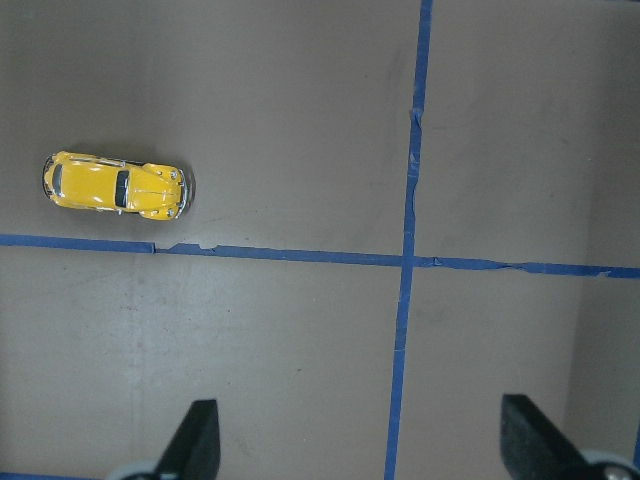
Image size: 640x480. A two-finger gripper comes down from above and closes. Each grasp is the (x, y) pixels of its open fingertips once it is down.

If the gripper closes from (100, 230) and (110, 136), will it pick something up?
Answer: Yes

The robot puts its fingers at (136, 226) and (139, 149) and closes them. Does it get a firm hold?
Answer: Yes

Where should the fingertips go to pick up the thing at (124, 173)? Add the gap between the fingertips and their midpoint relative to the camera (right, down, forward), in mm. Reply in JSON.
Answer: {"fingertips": [[114, 222], [120, 148]], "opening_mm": 66, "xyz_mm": [-185, -45, 409]}

